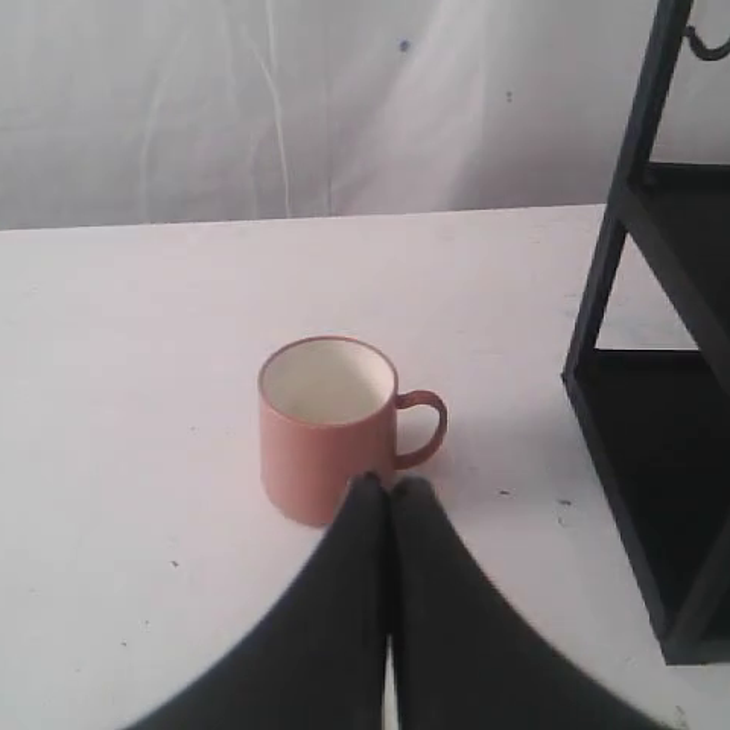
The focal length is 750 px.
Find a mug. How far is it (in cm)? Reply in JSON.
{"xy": [329, 426], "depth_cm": 40.1}
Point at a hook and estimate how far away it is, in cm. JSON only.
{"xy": [712, 52], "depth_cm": 35.4}
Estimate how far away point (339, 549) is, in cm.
9.1
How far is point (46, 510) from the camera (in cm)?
45.7
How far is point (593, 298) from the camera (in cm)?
52.5
